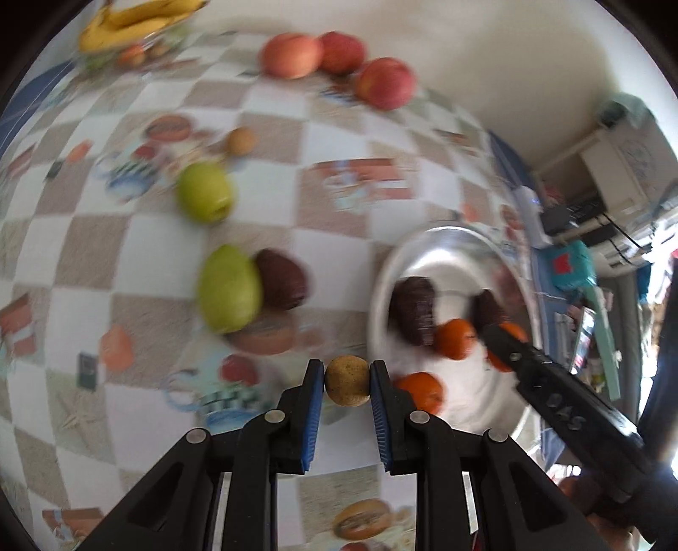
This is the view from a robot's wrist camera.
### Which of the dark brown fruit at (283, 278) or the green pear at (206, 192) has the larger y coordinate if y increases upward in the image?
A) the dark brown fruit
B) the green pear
B) the green pear

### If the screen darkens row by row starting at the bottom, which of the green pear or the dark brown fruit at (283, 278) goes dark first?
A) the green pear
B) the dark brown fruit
B) the dark brown fruit

